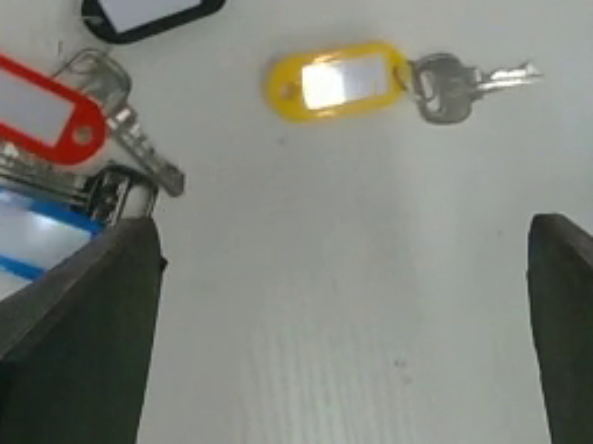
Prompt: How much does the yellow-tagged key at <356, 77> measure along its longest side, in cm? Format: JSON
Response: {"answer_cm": 4.9}

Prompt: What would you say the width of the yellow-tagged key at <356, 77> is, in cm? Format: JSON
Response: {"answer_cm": 2.1}

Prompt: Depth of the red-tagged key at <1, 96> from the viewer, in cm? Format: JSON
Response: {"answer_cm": 26.3}

